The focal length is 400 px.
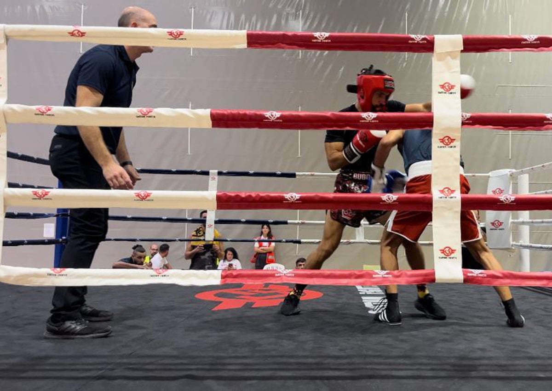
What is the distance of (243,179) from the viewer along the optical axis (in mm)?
5305

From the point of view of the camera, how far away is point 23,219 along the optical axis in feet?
17.2

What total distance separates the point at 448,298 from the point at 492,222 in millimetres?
1329

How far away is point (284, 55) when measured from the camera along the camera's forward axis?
5422 mm

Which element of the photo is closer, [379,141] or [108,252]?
[379,141]

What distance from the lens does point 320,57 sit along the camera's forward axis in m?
5.43

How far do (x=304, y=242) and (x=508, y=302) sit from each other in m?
1.91

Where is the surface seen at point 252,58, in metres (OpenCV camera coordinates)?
(-0.31, -1.84, 5.41)

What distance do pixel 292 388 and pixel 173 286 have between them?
190 cm

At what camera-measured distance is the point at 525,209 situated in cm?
123

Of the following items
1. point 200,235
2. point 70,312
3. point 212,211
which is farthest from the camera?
point 200,235

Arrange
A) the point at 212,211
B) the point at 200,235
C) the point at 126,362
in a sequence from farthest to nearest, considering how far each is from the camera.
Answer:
the point at 200,235, the point at 212,211, the point at 126,362

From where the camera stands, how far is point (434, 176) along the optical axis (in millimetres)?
1273

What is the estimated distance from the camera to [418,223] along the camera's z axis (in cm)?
186

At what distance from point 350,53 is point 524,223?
3228 millimetres

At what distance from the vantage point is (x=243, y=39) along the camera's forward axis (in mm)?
1288

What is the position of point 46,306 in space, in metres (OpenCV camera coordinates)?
(-1.18, 0.57, 2.07)

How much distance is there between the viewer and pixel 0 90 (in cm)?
124

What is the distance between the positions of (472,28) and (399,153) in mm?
2010

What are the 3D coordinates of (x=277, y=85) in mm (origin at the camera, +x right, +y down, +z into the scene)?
(15, -1483, 5422)

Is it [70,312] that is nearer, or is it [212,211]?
[70,312]

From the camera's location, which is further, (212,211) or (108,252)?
(108,252)

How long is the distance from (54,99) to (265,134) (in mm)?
2813
